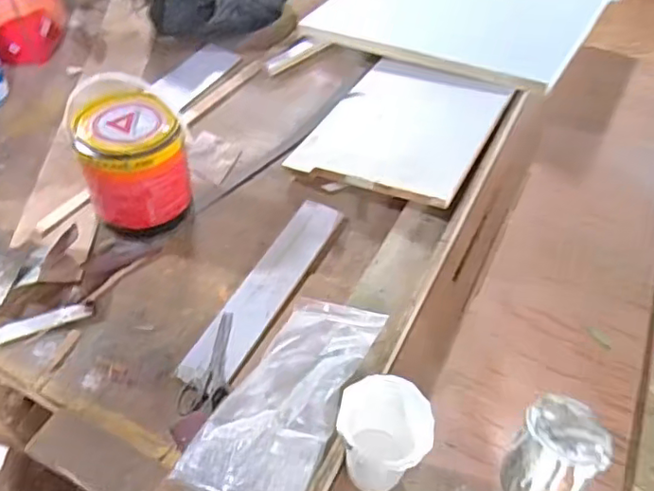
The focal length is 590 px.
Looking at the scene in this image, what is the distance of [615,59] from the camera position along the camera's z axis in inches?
48.76

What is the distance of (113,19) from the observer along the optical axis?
129.5 centimetres

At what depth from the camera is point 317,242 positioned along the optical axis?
0.886m

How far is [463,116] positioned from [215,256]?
1.585ft

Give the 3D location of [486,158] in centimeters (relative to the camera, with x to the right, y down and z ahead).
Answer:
(26.7, -14.4, 97.4)

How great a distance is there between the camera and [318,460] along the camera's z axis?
633mm

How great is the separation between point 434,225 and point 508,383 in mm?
270

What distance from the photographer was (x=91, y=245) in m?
0.877

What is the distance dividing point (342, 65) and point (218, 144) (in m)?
0.326

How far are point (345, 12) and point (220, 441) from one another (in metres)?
0.992

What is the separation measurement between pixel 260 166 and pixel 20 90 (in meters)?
0.505

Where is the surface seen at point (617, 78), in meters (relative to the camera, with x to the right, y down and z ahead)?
(0.588, -0.338, 1.180)

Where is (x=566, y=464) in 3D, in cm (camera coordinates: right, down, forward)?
(21.5, 19.7, 52.7)

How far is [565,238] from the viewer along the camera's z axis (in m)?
0.902

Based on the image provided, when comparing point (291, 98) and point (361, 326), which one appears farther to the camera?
point (291, 98)

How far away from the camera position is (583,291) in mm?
841

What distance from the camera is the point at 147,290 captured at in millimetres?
822

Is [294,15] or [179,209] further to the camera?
[294,15]

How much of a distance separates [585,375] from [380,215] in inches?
14.67

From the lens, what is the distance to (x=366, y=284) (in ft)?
2.678

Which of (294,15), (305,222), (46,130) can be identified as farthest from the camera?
(294,15)

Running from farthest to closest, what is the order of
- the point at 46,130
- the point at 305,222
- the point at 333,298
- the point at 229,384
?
1. the point at 46,130
2. the point at 305,222
3. the point at 333,298
4. the point at 229,384

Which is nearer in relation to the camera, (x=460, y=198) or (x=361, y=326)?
(x=361, y=326)
